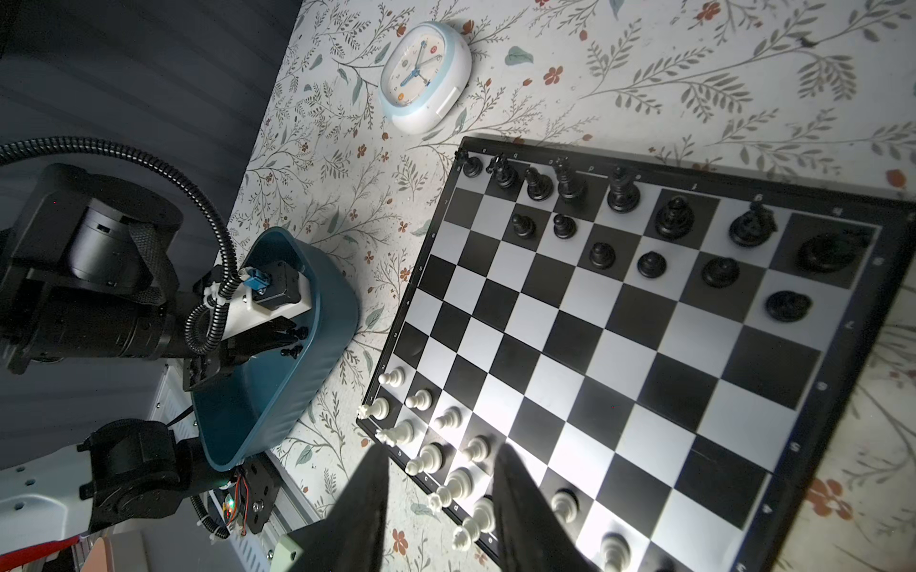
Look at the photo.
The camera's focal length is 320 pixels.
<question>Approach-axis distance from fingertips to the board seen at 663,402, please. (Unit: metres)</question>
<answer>0.08 m</answer>
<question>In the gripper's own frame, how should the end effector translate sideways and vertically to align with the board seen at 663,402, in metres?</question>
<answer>right 0.14 m, then down 0.06 m</answer>
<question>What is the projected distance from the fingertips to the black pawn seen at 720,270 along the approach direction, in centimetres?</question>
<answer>10 cm</answer>
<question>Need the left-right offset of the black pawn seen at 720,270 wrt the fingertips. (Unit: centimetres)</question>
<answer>right 16 cm</answer>
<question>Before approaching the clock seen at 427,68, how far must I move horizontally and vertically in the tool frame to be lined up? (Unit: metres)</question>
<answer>left 0.01 m, then up 0.12 m</answer>
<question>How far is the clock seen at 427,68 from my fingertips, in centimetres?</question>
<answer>35 cm</answer>
